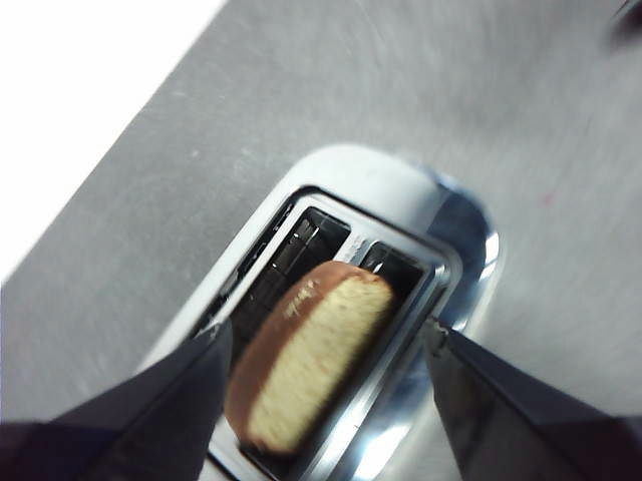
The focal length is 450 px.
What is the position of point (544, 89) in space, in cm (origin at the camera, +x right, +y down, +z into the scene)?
(23.0, -16.2, 48.9)

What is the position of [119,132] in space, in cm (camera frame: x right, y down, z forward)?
(-28.9, -15.1, 63.5)

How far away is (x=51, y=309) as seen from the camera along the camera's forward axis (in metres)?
0.545

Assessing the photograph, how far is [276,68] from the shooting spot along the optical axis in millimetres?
606

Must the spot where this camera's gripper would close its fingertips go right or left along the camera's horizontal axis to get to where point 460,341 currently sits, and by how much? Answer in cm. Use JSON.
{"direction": "right", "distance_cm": 3.3}

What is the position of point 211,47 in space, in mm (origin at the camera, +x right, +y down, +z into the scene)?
(-168, -278, 655)

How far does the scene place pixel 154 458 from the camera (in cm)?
8.7

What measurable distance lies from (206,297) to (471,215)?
6.81 inches

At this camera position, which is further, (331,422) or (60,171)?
(60,171)

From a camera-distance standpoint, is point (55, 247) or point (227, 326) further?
point (55, 247)

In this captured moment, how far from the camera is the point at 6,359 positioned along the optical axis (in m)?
0.534

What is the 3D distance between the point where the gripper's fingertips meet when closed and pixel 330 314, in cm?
10.3

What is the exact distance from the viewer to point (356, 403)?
24.3cm

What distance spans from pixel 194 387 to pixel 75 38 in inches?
22.82

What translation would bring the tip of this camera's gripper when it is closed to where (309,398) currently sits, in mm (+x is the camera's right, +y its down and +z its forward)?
(-10, 57, 111)

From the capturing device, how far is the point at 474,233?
0.264m

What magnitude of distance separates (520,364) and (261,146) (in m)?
0.372

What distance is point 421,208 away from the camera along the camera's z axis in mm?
277

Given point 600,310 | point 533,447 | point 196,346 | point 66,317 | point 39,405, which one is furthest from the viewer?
point 66,317

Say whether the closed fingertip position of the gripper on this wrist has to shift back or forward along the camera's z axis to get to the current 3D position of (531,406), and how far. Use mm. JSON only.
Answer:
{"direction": "back", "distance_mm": 51}

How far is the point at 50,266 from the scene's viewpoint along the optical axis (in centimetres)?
57.3

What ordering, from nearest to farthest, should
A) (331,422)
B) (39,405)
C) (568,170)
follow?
(331,422)
(568,170)
(39,405)

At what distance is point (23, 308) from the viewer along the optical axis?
1.831 ft

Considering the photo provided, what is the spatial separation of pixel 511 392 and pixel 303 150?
0.479 meters

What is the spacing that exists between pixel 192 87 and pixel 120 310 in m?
0.316

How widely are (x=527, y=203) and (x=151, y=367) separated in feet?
1.384

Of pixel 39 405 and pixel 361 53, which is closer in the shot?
pixel 39 405
